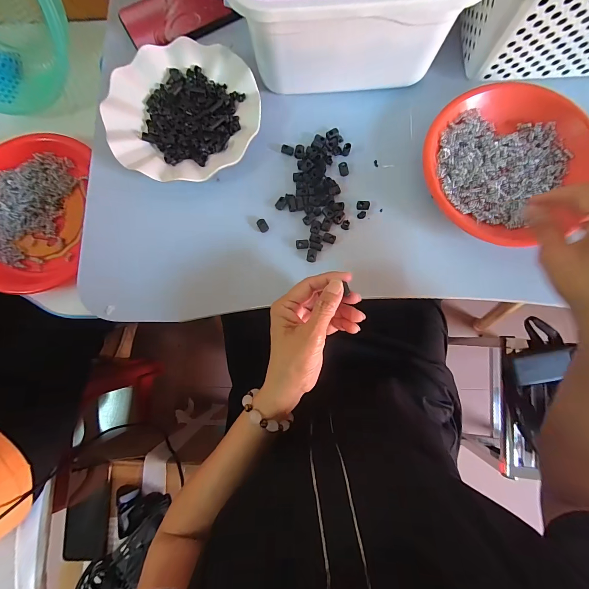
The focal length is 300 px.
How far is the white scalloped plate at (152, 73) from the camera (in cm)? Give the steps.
Edges: (99, 108), (260, 108)
Actual size ~ 20.2 cm
Apparent size = 260 - 99 = 161 px
Distance from the camera = focal length * actual size / apparent size = 300 * 20.2 / 161 = 37.6 cm
